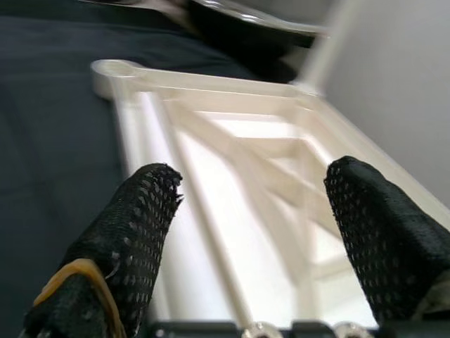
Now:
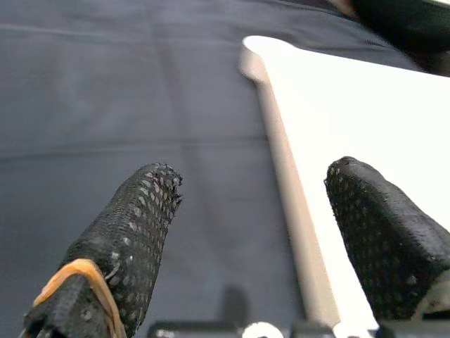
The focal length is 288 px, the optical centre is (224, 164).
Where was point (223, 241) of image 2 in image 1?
hidden
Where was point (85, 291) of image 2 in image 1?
on the gripper
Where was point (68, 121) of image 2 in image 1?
out of view
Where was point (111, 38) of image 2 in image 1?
out of view
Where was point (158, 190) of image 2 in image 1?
on the gripper
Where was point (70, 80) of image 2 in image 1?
out of view
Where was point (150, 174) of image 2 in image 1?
on the gripper
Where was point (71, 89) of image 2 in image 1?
out of view
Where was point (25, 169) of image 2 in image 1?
out of view
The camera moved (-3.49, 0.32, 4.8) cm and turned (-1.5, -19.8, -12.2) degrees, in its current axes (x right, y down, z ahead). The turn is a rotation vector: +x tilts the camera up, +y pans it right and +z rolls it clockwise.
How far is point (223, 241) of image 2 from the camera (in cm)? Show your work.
Match in image 1: hidden, so can't triangulate
Depth ≈ 19.9 cm
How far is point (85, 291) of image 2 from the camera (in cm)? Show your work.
Match in image 1: it moves with the camera, so can't triangulate
Depth ≈ 5.5 cm
